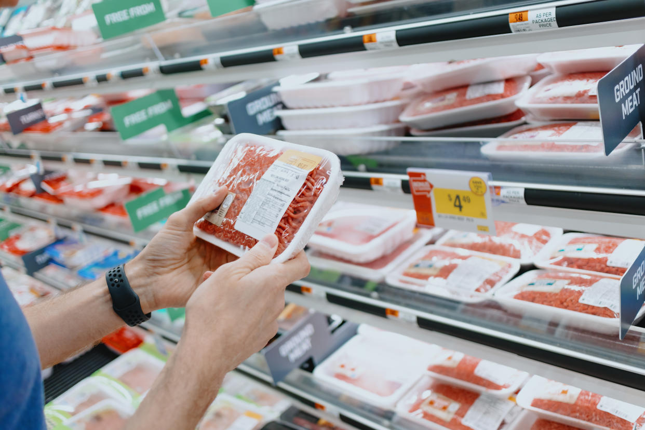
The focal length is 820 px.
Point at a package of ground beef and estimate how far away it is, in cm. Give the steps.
Position in the image: (554, 143)
Edges: (481, 148), (640, 135)
Size in pixels = sqrt((640 - 481)**2 + (148 - 135)**2) = 160 px
Actual size ~ 19.9 cm
Distance from the camera = focal length * actual size / size in pixels = 820 * 19.9 / 160 = 102.0 cm
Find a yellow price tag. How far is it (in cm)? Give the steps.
Position in the image: (460, 203)
Edges: (434, 197), (485, 208)
Size in pixels = sqrt((485 - 434)**2 + (208 - 197)**2) = 52 px
Actual size ~ 6.5 cm
Distance from the camera = focal length * actual size / size in pixels = 820 * 6.5 / 52 = 102.5 cm
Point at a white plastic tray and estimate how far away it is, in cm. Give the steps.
Position in the image: (312, 215)
Edges: (197, 187), (338, 192)
Size in pixels = sqrt((338 - 197)**2 + (192 - 187)**2) = 141 px
Actual size ~ 16.2 cm
Distance from the camera = focal length * actual size / size in pixels = 820 * 16.2 / 141 = 94.2 cm
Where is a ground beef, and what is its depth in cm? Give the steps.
Position in the image: (244, 186)
Edges: (198, 222), (325, 183)
Size in pixels = sqrt((325 - 198)**2 + (222 - 183)**2) = 133 px
Actual size ~ 16.1 cm
Distance from the camera = focal length * actual size / size in pixels = 820 * 16.1 / 133 = 99.3 cm
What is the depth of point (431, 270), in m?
1.242
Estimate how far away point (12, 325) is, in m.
0.747
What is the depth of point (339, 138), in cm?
122.5
